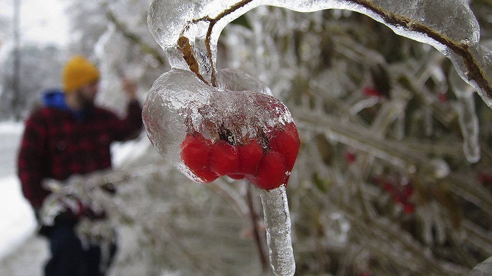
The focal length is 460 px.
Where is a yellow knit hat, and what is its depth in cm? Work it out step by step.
Location: (78, 73)
Edges: (62, 83), (94, 65)
Size in pixels = sqrt((94 - 62)^2 + (83 - 65)^2) = 37 px
True size ≈ 21.0 cm
Depth = focal length * true size / size in pixels = 460 * 21.0 / 37 = 261.1 cm
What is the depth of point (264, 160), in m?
0.690
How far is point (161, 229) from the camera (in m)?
2.381
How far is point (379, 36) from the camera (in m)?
1.671
